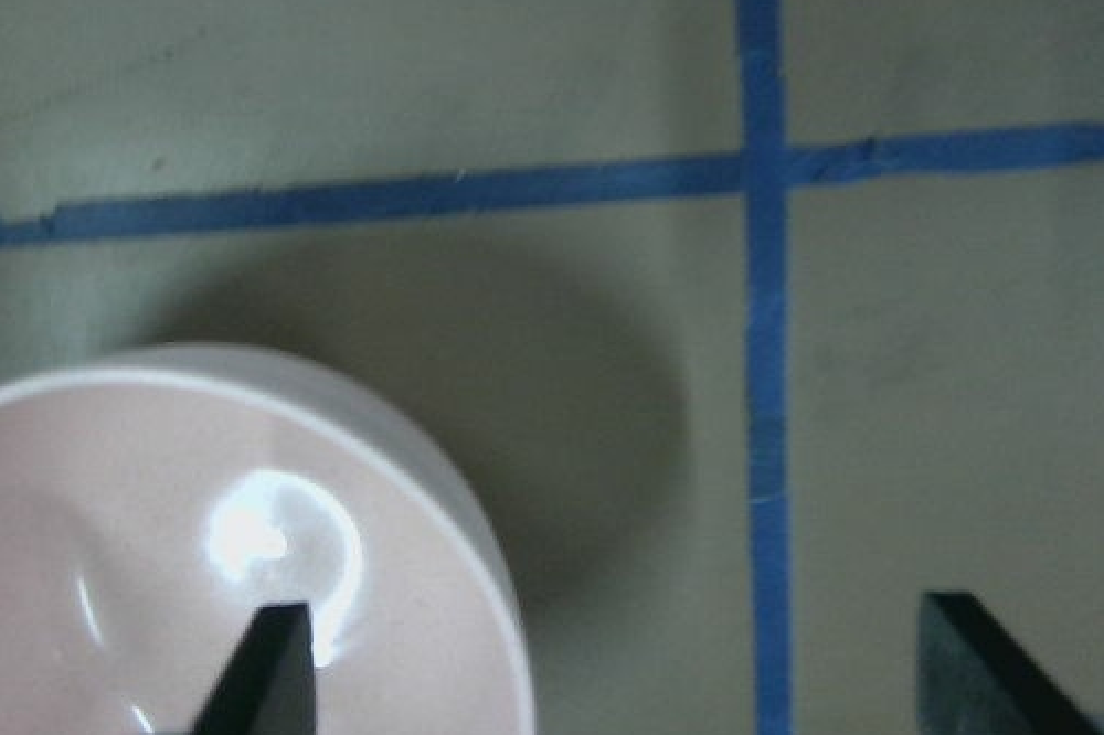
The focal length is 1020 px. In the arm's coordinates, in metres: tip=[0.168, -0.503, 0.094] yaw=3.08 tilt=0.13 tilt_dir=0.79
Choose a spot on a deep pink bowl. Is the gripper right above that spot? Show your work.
Deep pink bowl: at (151, 608)
Where the gripper would land: (614, 413)
Error right in the image ≈ -0.124 m
Error up in the image ≈ -0.054 m
Image right, in the arm's axes = (cos(yaw), sin(yaw)) = (cos(3.08), sin(3.08)) = (-0.998, 0.062)
Image up, in the arm's axes = (-sin(yaw), cos(yaw)) = (-0.062, -0.998)
Move = error right × image right + error up × image up = -0.124 × (-0.998, 0.062) + (-0.054) × (-0.062, -0.998) = (0.127, 0.046) m
Target = tip + move = (0.168, -0.503) + (0.127, 0.046) = (0.295, -0.457) m
Distance to move = √(0.127² + 0.046²) = 0.135 m
Lined up (within 0.02 m)? 0.135 ≥ 0.02, so no
